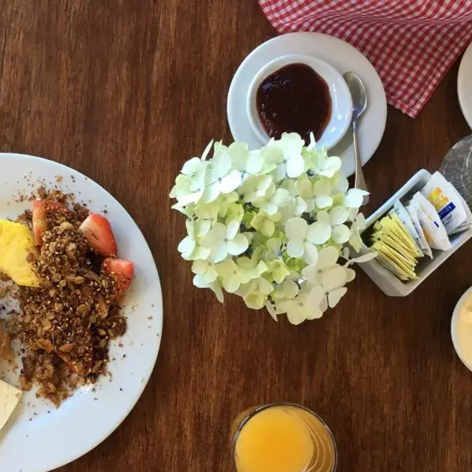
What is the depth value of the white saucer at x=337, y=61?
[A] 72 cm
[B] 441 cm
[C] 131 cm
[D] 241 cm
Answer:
A
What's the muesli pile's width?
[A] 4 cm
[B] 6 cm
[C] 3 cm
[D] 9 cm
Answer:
D
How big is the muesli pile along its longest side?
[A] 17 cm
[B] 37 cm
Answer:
A
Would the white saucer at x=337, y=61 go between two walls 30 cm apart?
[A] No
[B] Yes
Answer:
B
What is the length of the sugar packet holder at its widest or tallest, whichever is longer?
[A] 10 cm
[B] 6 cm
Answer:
A
